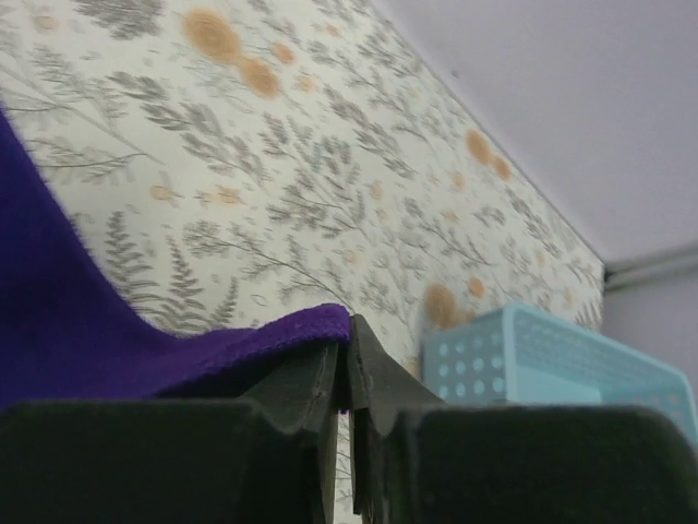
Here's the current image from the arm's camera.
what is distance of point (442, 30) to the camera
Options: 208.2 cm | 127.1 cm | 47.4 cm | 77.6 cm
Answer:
47.4 cm
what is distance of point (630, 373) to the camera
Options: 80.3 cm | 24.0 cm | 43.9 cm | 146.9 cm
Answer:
43.9 cm
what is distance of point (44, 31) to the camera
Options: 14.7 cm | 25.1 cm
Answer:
25.1 cm
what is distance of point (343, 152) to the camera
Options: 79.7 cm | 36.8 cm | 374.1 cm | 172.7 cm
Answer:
36.8 cm
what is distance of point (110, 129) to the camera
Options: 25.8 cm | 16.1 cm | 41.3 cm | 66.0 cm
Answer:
25.8 cm
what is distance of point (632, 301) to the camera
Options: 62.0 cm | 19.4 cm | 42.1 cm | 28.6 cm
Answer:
62.0 cm
